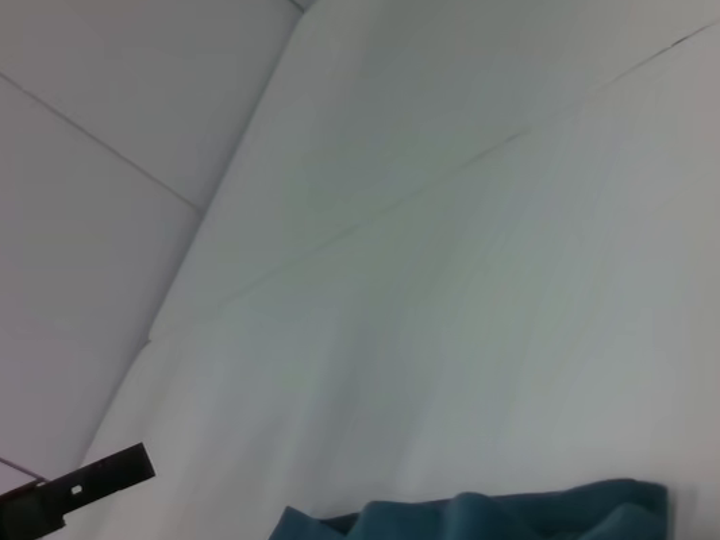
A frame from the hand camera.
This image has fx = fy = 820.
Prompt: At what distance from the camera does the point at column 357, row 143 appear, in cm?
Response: 74.2 centimetres

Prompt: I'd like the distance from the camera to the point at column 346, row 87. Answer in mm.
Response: 867 millimetres

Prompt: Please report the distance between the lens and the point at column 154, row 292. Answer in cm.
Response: 99.8 centimetres

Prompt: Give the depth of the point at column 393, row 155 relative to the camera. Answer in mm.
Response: 656 millimetres

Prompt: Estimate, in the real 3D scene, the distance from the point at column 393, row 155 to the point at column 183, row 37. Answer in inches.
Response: 21.6 inches

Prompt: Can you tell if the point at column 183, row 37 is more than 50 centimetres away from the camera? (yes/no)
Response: yes

